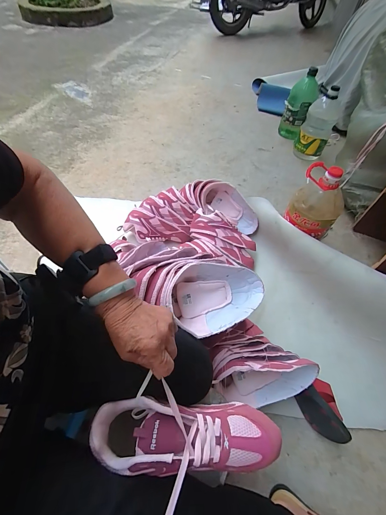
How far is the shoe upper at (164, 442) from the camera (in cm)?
33.2
